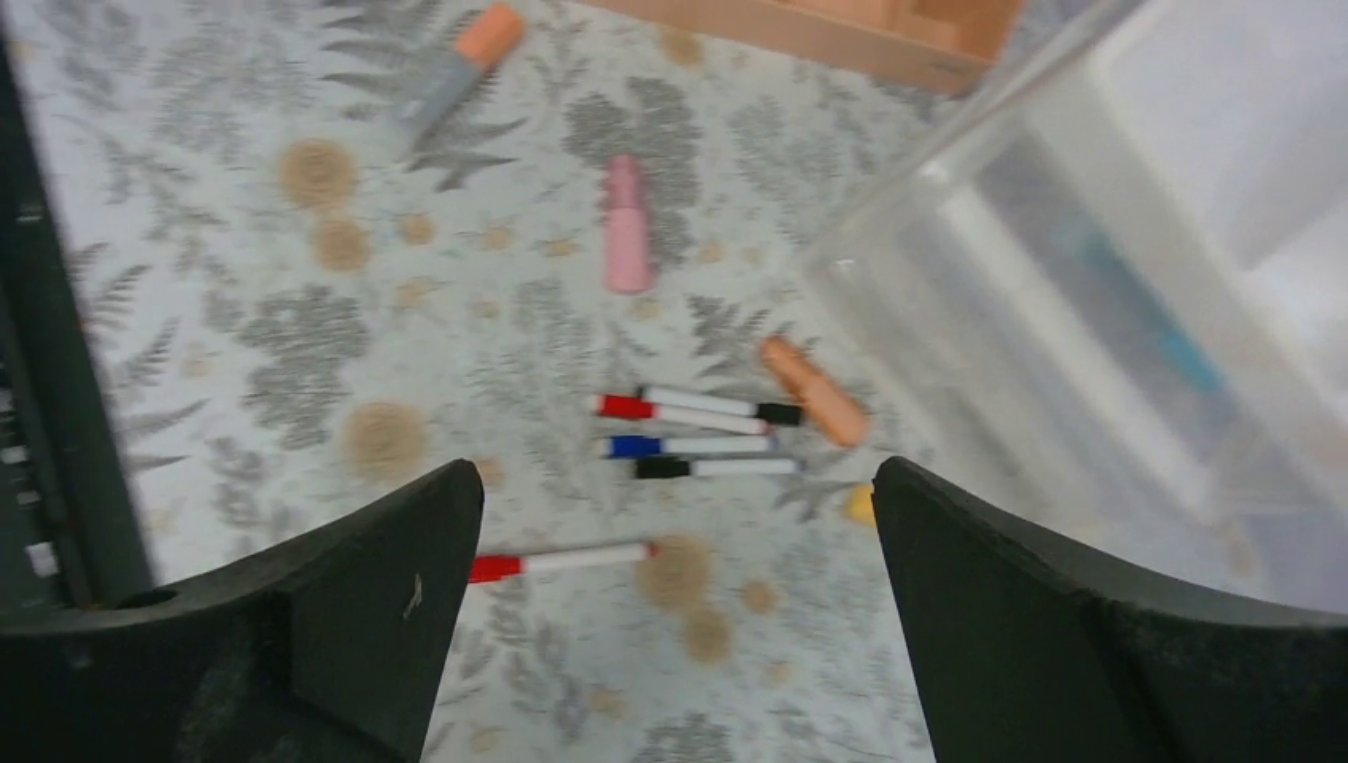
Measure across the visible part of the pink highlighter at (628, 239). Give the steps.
True span ≈ 8.6 cm
Opposite edges: (628, 154), (628, 293)
Apparent span = 293 − 154 = 139 px
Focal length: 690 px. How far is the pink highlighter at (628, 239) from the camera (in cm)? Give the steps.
Distance from the camera = focal length × true span ÷ apparent span = 690 × 8.6 ÷ 139 = 42.7 cm
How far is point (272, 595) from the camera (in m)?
0.077
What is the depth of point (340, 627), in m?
0.088
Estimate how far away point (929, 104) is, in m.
0.510
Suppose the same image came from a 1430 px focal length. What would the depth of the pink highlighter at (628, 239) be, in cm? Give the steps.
Distance from the camera = focal length × true span ÷ apparent span = 1430 × 8.6 ÷ 139 = 88.5 cm
